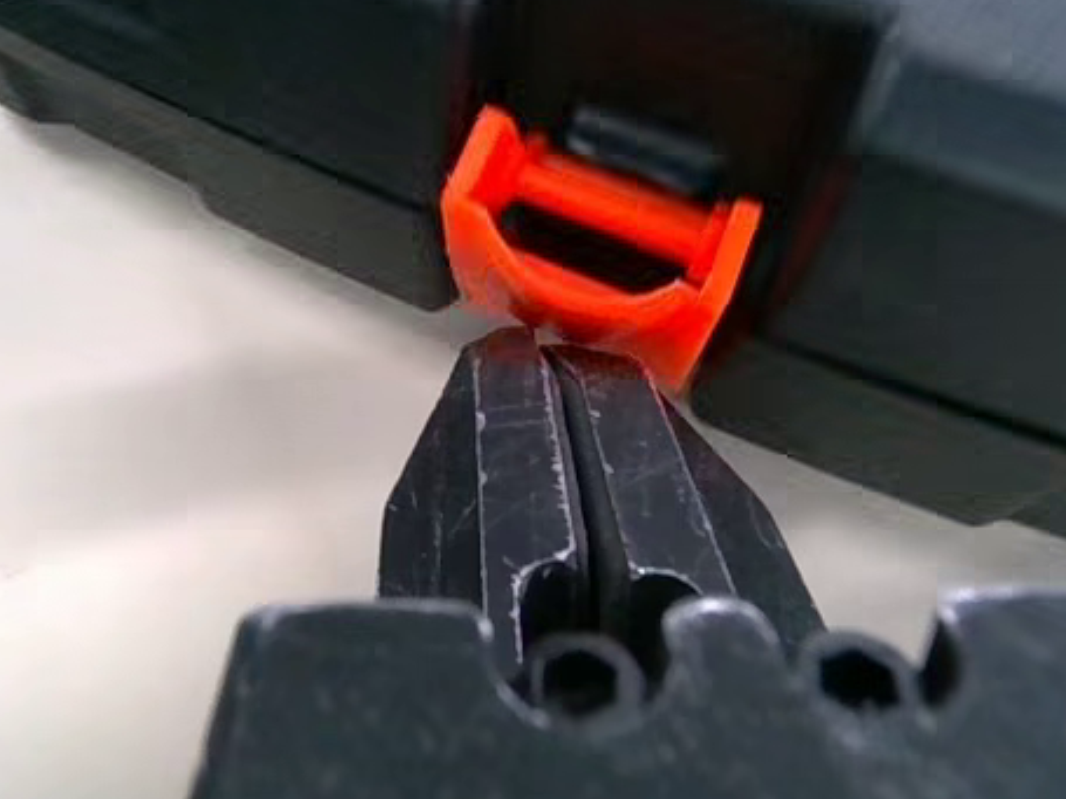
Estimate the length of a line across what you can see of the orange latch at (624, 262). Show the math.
Real size ~ 2.8 cm
Edges: (444, 198), (729, 300)
Size in the image = sqrt((729 - 444)**2 + (300 - 198)**2) = 303 px
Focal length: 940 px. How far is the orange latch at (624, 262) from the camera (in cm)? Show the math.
Depth = focal length * real size / size in the image = 940 * 2.8 / 303 = 8.7 cm
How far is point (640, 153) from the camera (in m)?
0.090
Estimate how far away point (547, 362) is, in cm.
8.9
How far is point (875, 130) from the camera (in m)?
0.075
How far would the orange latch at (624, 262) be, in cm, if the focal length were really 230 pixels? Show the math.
Depth = focal length * real size / size in the image = 230 * 2.8 / 303 = 2.1 cm
